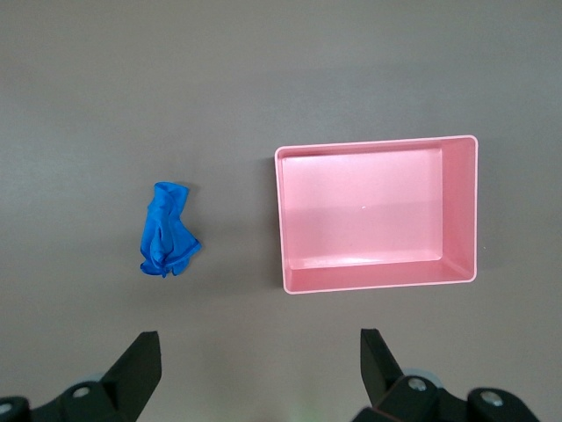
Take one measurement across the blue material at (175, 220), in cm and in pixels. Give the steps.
Real size ≈ 17.5 cm
Endpoints: (164, 277), (182, 187)
Size in pixels = √((182 - 164)² + (277 - 187)²) = 92 px
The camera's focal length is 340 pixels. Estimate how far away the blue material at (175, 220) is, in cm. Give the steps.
Depth = focal length × real size / size in pixels = 340 × 17.5 / 92 = 64.7 cm
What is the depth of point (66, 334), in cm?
66.8
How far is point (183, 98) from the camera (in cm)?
60.7
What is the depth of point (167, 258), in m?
0.623
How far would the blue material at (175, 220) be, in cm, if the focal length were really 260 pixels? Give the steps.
Depth = focal length × real size / size in pixels = 260 × 17.5 / 92 = 49.5 cm
